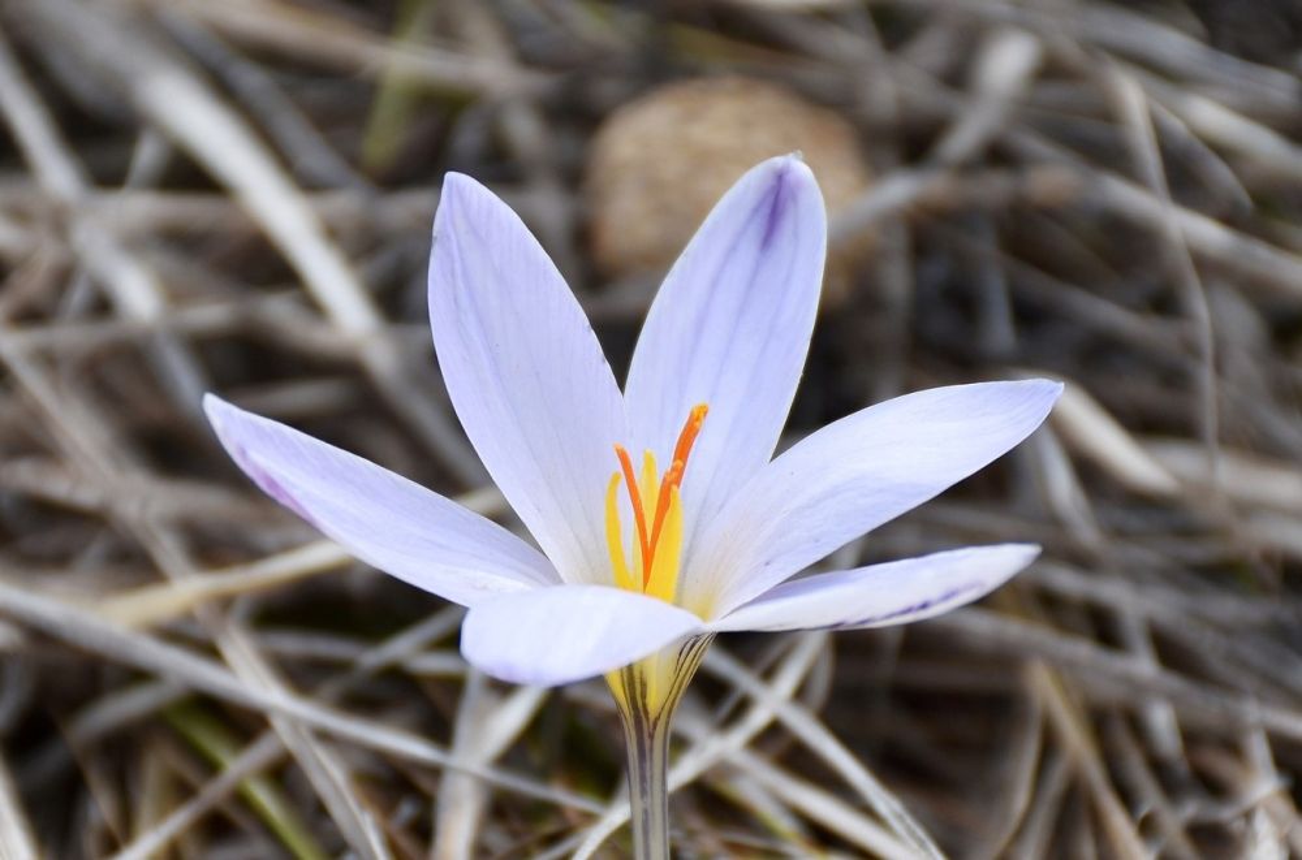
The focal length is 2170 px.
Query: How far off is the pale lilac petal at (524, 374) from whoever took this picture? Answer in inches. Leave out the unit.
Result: 5.8
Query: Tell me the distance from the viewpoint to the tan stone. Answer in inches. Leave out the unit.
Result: 8.7
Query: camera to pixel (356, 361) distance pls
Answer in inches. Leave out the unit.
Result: 8.4
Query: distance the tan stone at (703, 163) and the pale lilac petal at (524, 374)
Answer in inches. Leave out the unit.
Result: 3.1
